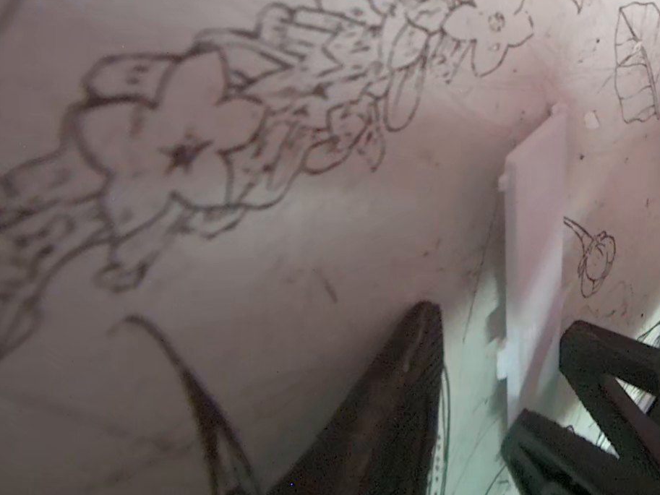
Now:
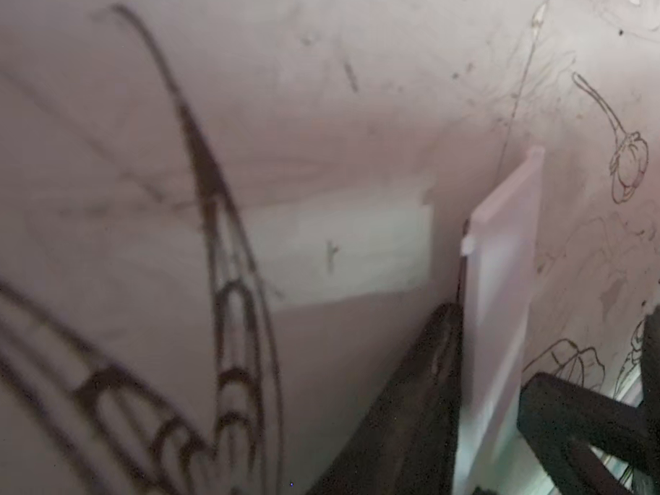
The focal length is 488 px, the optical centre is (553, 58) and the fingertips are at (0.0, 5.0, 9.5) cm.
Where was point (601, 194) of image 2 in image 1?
[570, 296]
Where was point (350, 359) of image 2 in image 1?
out of view
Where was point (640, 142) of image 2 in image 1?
[607, 239]
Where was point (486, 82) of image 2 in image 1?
[454, 248]
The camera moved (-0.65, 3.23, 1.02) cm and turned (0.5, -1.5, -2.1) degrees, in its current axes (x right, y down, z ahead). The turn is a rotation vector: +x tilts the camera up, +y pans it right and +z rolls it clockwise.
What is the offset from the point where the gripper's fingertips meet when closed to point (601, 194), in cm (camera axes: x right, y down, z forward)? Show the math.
Same point in image 1: (570, 296)
Lens distortion: small
Without the rotation = (570, 296) rotated by (-0.5, 1.5, 2.1) degrees = (574, 302)
Shift in y = 302 - 194 = 108 px
Pixels from centre = 302 - 58 = 244 px
Depth = (focal length * move down - pixels from centre * move ahead) / shift = (488 * 3.23 - 244 * 1.02) / 108 = (1576.24 - 248.88) / 108 = 1327.36 / 108 = 12.3 cm
Right of the camera: about 1.2 cm
Down from the camera: about 3.2 cm
Offset = (right, down, depth) - fingertips = (1.2, 3.2, 12.3) - (0.0, 5.0, 9.5) = (1.2, -1.8, 2.8) cm
Between the fingers? no
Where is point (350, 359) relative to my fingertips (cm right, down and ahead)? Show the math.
Same point in image 1: out of view, so can't triangulate
Estimated depth: about 8.1 cm
Right of the camera: about -3.4 cm
Down from the camera: about 4.7 cm
Offset = (right, down, depth) - fingertips = (-3.4, 4.7, 8.1) - (0.0, 5.0, 9.5) = (-3.4, -0.3, -1.4) cm
Between the fingers? maybe
